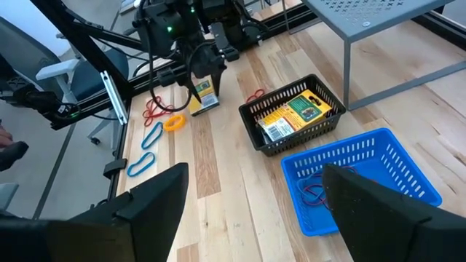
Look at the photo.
Q: Would the blue bin at pixel (371, 151) mostly fit inside a crop of the image's left half?
A: no
Q: In the camera's view, shifting the gripper which way, right or left, would widen the sideways gap to the yellow packet at pixel (306, 108)?
A: left
